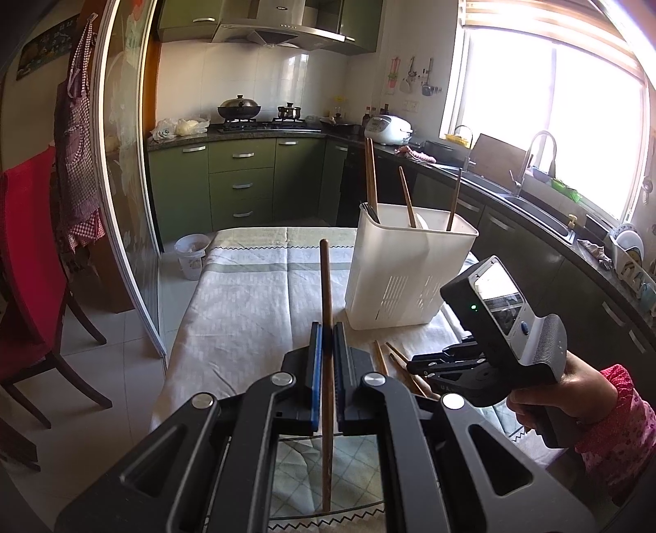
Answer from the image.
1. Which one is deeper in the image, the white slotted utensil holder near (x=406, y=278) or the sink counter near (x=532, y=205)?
The sink counter
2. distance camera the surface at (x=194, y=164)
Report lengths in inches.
53.3 inches
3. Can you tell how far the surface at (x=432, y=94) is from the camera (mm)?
1395 millimetres
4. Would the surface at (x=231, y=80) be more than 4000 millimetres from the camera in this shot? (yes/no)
No
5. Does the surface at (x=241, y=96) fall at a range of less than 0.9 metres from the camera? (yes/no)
No
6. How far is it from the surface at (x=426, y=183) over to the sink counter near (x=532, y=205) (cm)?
62.4 centimetres
